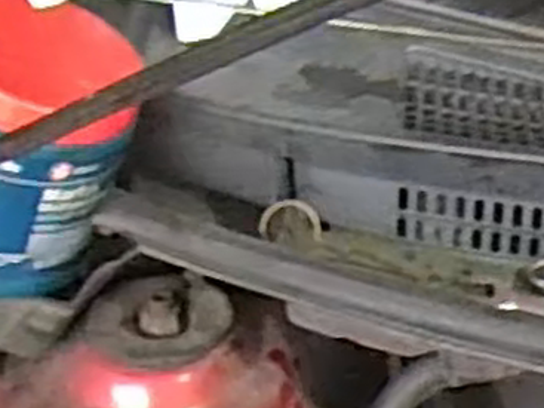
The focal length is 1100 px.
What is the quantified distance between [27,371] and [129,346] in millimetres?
55

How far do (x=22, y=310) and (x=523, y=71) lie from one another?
10.53 inches

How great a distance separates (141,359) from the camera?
543mm

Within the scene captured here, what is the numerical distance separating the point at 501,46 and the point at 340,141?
112 millimetres

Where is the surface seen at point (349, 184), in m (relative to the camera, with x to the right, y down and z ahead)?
(0.037, -0.009, 0.526)

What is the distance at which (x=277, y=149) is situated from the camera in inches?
20.96

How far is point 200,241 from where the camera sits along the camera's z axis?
1.609 feet

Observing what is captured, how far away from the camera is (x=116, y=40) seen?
51.0 cm

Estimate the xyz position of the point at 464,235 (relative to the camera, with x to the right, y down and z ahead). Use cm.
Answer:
(9.1, 1.5, 51.5)

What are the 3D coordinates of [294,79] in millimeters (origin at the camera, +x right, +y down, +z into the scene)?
(11, -62, 554)

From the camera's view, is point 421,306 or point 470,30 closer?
point 421,306

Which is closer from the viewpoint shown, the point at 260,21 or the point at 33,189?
the point at 33,189

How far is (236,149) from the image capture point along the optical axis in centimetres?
55.3

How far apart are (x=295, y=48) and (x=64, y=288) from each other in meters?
0.163

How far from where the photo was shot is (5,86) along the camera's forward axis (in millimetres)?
459

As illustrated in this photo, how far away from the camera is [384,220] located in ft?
1.723

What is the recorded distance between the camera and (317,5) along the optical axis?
57.8 cm

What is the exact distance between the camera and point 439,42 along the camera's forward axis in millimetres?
569

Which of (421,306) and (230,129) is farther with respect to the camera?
(230,129)

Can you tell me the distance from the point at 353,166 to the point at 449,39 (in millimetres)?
100

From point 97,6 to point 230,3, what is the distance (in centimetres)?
6.7
